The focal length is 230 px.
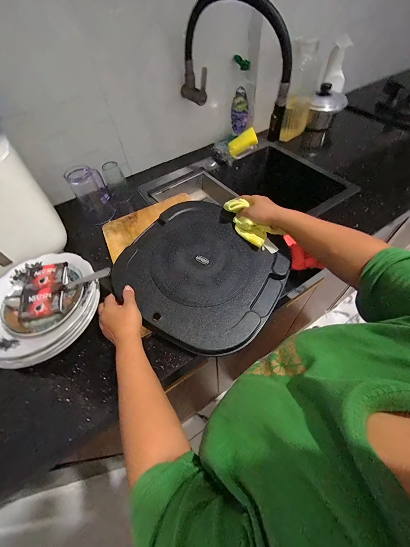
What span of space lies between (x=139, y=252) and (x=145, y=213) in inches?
6.59

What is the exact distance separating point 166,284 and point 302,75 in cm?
85.1

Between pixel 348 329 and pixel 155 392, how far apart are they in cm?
27.6

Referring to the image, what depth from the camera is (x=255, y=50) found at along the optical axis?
680mm

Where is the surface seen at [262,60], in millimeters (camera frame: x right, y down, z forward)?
(178, -665, 708)

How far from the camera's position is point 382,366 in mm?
223

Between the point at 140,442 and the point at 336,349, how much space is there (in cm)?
25.6

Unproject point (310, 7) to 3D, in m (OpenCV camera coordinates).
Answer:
(0.332, -0.836, 0.715)

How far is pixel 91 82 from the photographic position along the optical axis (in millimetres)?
582

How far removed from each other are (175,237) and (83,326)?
26.0 centimetres

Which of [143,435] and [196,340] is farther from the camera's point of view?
[196,340]

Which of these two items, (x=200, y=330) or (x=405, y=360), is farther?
(x=200, y=330)

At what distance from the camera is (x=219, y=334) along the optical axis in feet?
1.327

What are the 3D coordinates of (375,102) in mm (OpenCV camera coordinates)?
(790, -792, 1055)

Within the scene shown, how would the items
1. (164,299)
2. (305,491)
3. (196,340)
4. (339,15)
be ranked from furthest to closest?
(339,15)
(164,299)
(196,340)
(305,491)

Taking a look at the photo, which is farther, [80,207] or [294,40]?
[294,40]

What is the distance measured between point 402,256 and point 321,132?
0.799 metres

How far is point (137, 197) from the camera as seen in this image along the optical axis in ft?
2.356

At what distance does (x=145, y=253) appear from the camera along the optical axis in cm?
49.8

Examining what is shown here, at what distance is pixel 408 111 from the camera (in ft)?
3.205

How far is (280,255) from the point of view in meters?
0.489

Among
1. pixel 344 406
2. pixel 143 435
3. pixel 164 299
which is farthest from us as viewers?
pixel 164 299

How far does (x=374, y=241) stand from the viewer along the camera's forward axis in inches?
15.26
